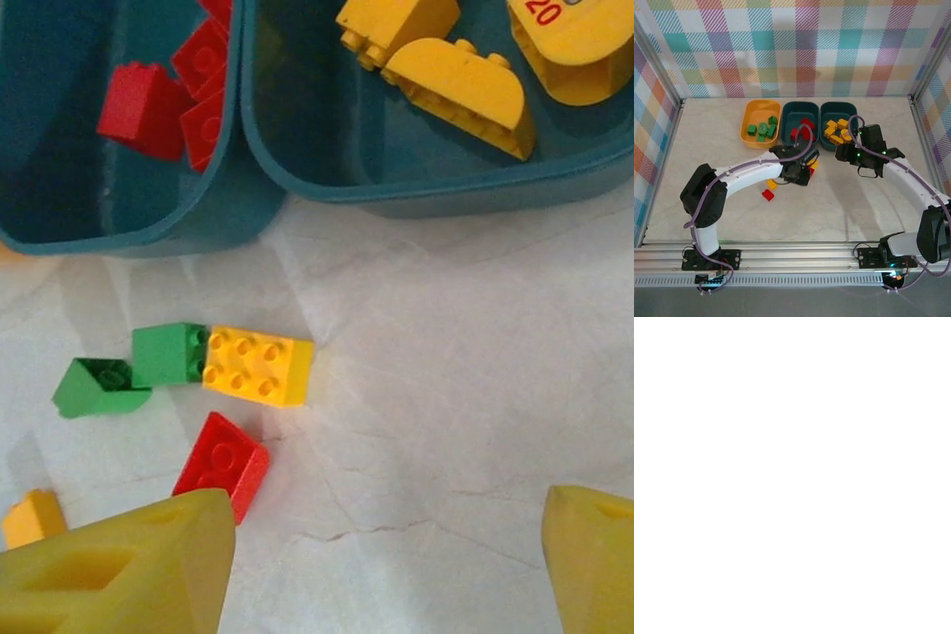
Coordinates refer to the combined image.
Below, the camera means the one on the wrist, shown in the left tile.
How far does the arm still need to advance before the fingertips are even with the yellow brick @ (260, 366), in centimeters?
13.7 centimeters
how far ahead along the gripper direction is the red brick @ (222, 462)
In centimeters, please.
11.9 centimeters
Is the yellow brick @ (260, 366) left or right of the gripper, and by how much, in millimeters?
57 millimeters left
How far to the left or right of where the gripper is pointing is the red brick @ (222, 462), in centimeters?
7.5 centimeters left
